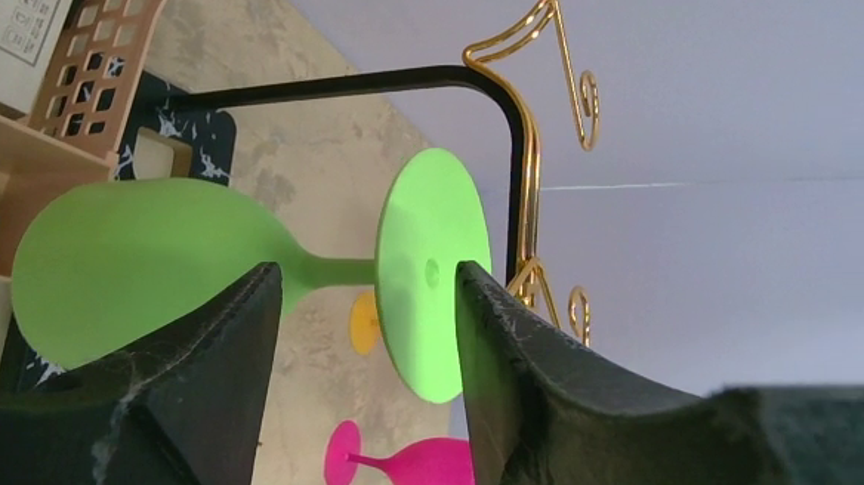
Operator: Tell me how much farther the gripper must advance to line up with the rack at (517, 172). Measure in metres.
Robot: 0.113 m
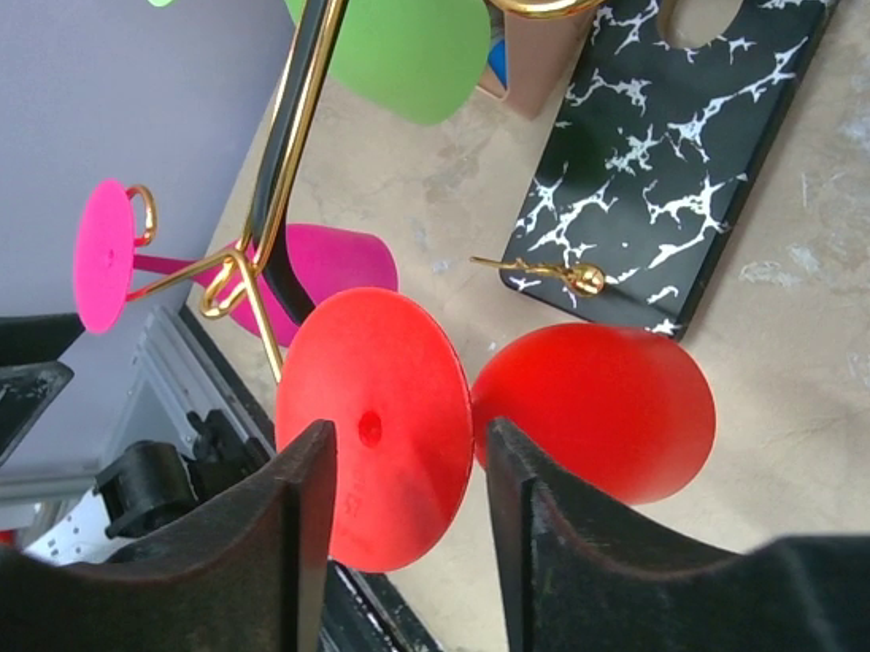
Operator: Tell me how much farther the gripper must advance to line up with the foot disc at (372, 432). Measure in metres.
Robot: 0.009 m
